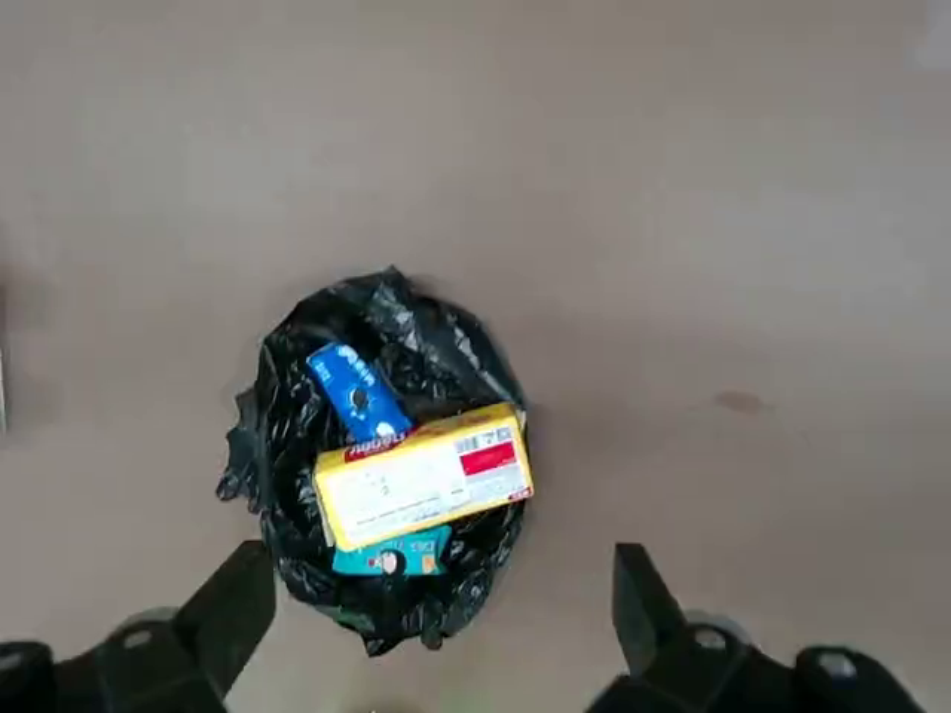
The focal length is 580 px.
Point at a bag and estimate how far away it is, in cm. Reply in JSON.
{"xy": [434, 352], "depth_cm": 54.0}
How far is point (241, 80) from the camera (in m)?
0.564
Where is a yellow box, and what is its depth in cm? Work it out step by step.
Position in the image: (391, 486)
Edge pixels: (323, 505), (523, 448)
Span in the image = sqrt((523 - 323)^2 + (505 - 448)^2) = 208 px
Physical span ≈ 20.0 cm
Depth = focal length * physical span / span in the image = 580 * 20.0 / 208 = 55.8 cm
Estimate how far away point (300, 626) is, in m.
0.683
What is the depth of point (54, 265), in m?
0.590
